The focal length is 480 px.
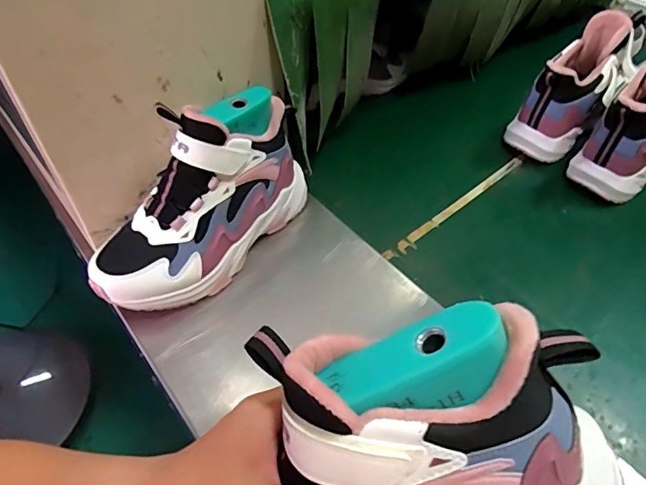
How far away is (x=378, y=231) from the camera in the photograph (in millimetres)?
556

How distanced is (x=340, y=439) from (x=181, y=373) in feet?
0.835

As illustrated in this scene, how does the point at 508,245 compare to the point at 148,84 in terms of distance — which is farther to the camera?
the point at 508,245

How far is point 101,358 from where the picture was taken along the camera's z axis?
1.348 m

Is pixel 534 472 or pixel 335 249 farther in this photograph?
pixel 335 249

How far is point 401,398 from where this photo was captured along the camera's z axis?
0.205m

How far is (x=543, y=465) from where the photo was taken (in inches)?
8.19

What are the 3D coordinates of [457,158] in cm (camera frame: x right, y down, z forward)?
(18.2, -11.3, 64.3)

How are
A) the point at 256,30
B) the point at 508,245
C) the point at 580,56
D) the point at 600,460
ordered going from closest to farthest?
1. the point at 600,460
2. the point at 256,30
3. the point at 508,245
4. the point at 580,56

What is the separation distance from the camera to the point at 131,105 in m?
0.422

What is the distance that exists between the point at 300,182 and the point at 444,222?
17.9cm

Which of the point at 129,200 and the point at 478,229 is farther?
the point at 478,229

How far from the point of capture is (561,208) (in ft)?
1.915

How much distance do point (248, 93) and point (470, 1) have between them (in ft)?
1.219

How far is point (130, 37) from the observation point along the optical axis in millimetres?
390

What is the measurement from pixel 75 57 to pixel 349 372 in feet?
1.115

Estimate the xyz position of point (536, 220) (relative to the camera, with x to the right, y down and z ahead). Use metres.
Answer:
(0.255, -0.027, 0.569)

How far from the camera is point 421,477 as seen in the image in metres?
0.207

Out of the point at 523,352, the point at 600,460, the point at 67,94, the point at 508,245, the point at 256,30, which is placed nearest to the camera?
the point at 523,352

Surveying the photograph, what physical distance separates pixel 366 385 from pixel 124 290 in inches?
11.11

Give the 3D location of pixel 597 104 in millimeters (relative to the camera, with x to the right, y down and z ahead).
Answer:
(355, -179, 607)

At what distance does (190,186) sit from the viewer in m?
0.430

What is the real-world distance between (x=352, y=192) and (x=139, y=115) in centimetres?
26.1
